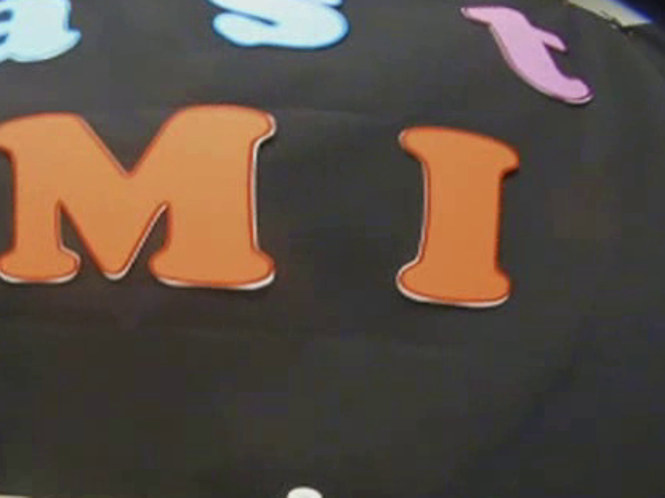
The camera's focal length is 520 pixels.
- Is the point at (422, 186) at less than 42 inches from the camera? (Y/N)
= Y
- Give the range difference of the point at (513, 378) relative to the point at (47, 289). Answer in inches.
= 3.8
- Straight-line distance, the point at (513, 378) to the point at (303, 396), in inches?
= 11.1
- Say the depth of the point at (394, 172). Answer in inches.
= 23.6
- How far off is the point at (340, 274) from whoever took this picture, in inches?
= 23.5
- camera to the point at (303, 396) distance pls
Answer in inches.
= 23.6
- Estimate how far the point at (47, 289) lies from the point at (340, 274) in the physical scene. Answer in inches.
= 13.4
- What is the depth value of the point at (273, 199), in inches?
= 22.9
